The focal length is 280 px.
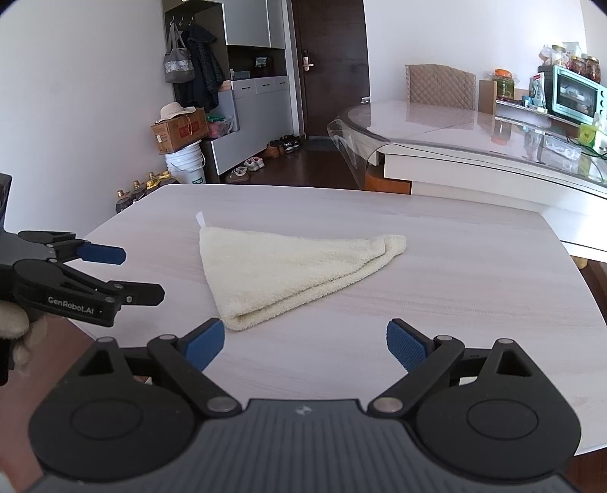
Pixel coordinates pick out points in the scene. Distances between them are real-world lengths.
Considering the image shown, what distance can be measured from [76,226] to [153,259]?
1.652 meters

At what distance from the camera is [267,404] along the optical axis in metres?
0.054

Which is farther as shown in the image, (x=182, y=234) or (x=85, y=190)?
(x=85, y=190)

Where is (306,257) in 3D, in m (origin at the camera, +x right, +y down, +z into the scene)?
(0.003, 0.000, 0.305)

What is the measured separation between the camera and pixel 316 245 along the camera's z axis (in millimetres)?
321

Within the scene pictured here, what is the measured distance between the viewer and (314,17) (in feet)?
8.185

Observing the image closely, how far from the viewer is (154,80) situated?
1.656m

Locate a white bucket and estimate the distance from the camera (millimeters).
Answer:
[185, 167], 1941 millimeters

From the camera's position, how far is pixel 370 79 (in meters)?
1.540

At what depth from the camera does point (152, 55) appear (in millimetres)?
1549

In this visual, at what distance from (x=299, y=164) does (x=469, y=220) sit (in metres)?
2.480

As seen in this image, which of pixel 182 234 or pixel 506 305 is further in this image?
pixel 182 234

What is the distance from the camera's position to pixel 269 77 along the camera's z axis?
2.586 m

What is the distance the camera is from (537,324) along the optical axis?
189mm

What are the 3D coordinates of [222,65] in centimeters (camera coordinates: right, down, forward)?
(-72.1, -170.2, 200.0)

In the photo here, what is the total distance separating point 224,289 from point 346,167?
240.3 centimetres

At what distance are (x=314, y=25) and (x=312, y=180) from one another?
221.2 cm

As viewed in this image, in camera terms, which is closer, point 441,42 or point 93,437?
point 93,437
